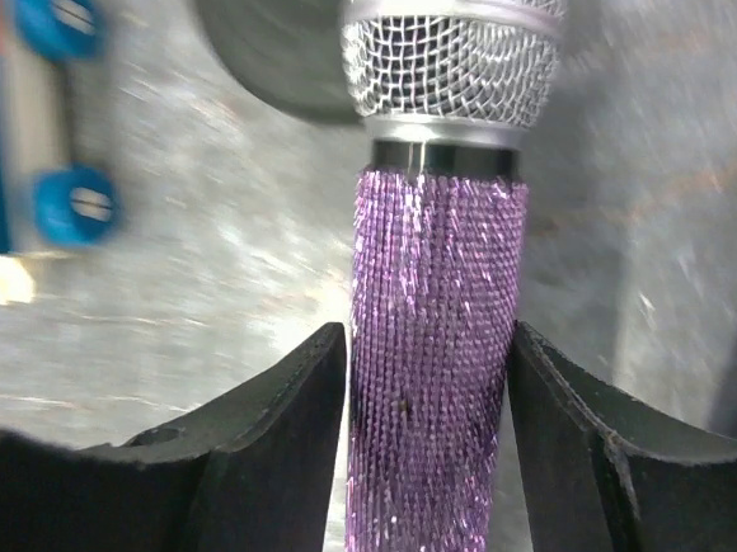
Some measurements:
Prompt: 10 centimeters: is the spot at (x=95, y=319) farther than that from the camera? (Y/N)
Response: Y

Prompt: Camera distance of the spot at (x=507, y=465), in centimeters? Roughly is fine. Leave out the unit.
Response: 17

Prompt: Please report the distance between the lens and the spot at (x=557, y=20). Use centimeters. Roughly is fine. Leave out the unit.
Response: 11

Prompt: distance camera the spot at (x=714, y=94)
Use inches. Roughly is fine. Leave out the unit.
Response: 6

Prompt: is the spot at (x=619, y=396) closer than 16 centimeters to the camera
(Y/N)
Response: Y

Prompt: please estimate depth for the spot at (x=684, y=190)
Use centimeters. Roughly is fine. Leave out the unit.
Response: 15

